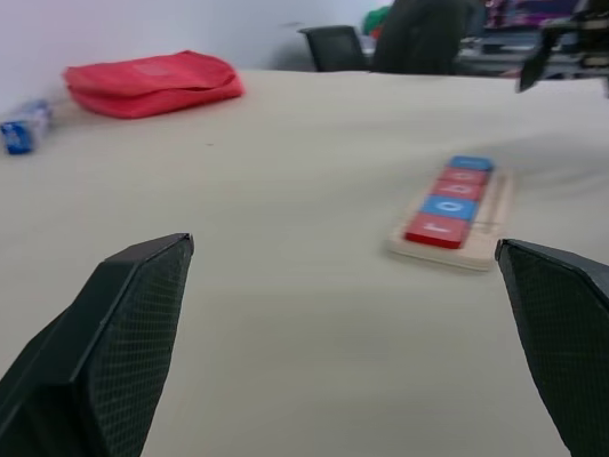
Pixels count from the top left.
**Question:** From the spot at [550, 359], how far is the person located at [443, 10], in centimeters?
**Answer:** 101.1 cm

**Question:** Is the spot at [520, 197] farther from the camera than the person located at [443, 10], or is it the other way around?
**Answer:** The person located at [443, 10]

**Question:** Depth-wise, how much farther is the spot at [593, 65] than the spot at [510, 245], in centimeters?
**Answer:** 27.7 cm

